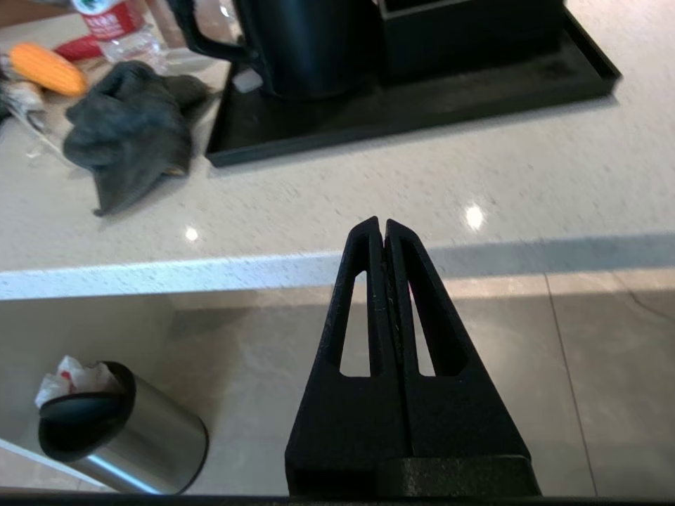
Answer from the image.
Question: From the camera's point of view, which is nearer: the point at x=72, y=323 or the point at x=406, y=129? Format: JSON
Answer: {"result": "point at x=406, y=129"}

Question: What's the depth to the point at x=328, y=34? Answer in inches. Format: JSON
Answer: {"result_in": 16.4}

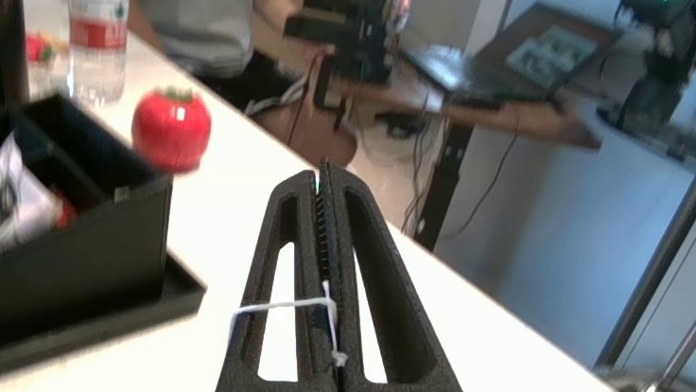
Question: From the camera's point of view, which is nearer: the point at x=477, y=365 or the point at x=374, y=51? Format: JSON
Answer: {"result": "point at x=477, y=365"}

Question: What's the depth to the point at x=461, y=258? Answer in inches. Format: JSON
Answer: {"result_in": 74.1}

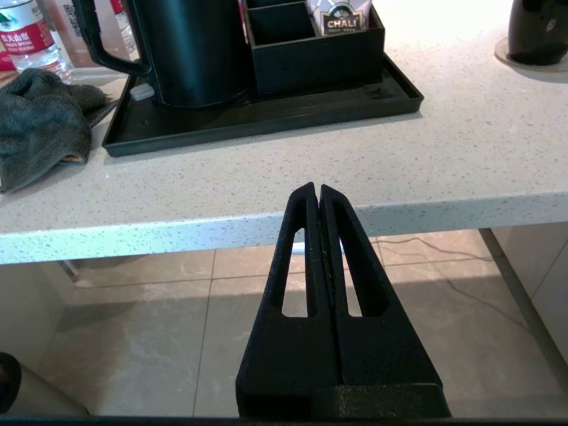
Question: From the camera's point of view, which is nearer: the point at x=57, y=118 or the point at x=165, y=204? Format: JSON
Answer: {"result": "point at x=165, y=204"}

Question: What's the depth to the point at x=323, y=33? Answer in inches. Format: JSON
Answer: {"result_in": 19.0}

